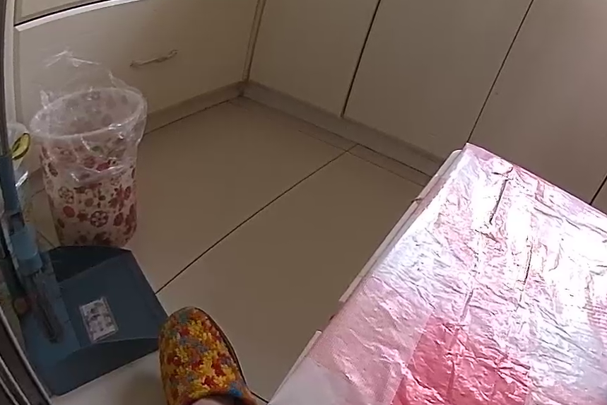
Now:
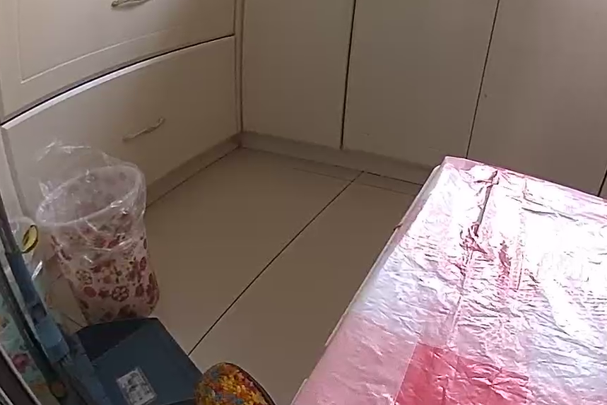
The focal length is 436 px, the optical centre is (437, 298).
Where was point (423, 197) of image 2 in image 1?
[444, 177]
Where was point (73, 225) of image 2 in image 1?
[66, 140]
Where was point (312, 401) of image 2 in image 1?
[327, 354]
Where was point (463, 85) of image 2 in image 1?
[476, 79]
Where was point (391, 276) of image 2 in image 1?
[411, 246]
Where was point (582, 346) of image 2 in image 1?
[579, 348]
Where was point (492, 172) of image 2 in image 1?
[508, 167]
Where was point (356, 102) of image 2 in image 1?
[367, 74]
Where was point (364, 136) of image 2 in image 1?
[367, 109]
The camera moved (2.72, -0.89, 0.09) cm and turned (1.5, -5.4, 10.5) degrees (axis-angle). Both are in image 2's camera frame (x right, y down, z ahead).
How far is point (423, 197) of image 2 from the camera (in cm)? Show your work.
Match in image 1: (444, 177)
Lens distortion: small
Corrected for the turn = (444, 177) rotated by (-1.5, 5.4, -10.5) degrees = (464, 186)
Disparity in x = 464 − 423 = 41 px
Pixels from centre = 464 − 437 = 27 px
Depth = (focal length × move right − pixels from centre × move ahead) / disparity = (436 × 2.72 − 27 × 0.09) / 41 = (1185.92 − 2.43) / 41 = 1183.49 / 41 = 28.9 cm
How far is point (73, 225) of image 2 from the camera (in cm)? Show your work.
Match in image 1: (66, 140)
Lens distortion: too large to triangulate
Depth ≈ 49.9 cm
